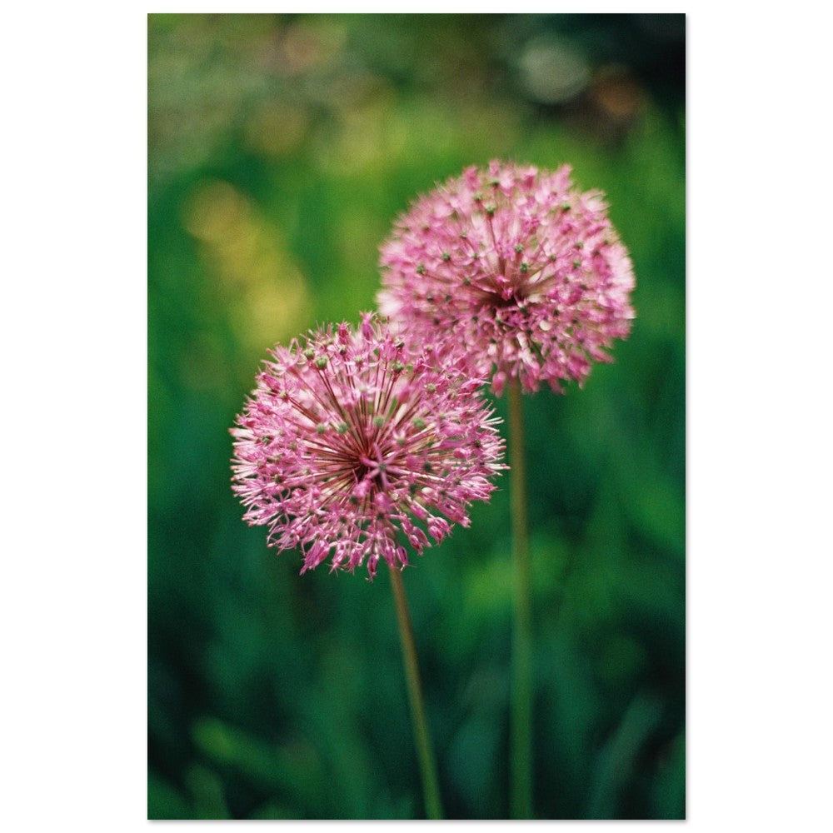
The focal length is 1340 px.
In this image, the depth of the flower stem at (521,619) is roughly 18.3 inches.
